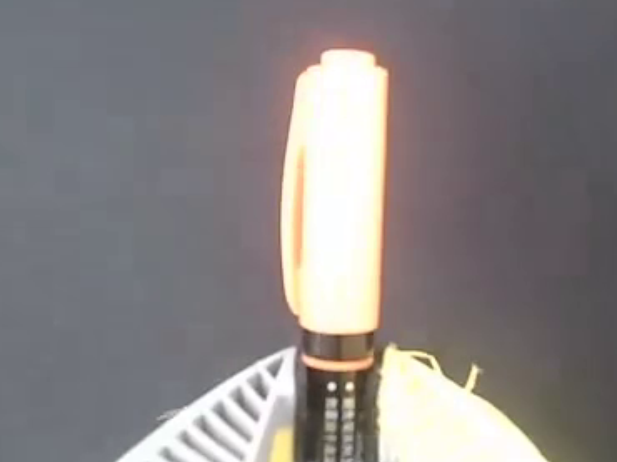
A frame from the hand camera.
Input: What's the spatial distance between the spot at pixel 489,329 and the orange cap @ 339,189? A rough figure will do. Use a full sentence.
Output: A straight line from the spot at pixel 489,329 to the orange cap @ 339,189 would be 11 cm long.
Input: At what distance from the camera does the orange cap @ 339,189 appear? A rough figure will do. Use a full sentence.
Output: Along the camera's viewing axis, the orange cap @ 339,189 is 12 cm out.
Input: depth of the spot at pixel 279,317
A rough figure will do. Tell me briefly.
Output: The spot at pixel 279,317 sits 22 cm from the camera.
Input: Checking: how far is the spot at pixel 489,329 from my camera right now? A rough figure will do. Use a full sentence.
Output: In camera coordinates, the spot at pixel 489,329 has a depth of 22 cm.
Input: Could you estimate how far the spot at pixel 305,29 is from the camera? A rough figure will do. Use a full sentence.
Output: The camera is separated from the spot at pixel 305,29 by 23 cm.
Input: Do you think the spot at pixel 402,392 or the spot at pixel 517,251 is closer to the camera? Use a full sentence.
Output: Between the spot at pixel 402,392 and the spot at pixel 517,251, the one closer to the camera is the spot at pixel 402,392.
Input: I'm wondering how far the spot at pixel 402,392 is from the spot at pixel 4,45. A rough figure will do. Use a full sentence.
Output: The Euclidean distance from the spot at pixel 4,45 to the spot at pixel 402,392 measures 17 cm.
